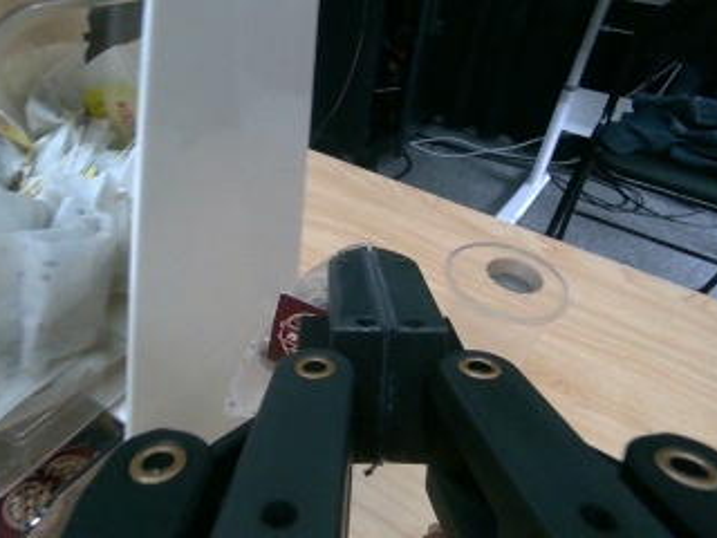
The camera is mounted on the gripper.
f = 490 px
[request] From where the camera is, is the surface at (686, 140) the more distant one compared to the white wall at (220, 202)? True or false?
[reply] true
